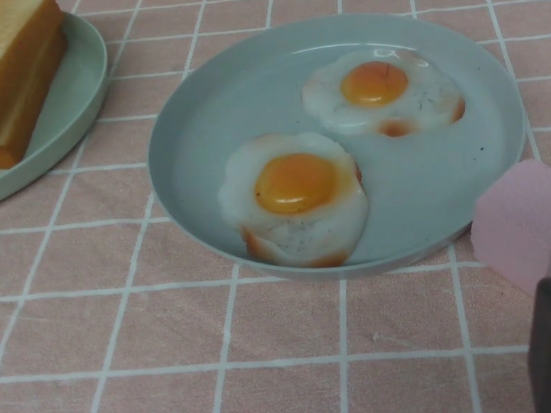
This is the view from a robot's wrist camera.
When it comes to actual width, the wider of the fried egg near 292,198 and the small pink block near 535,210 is the fried egg.
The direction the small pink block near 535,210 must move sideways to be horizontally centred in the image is left.
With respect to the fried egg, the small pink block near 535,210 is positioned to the right in the frame.
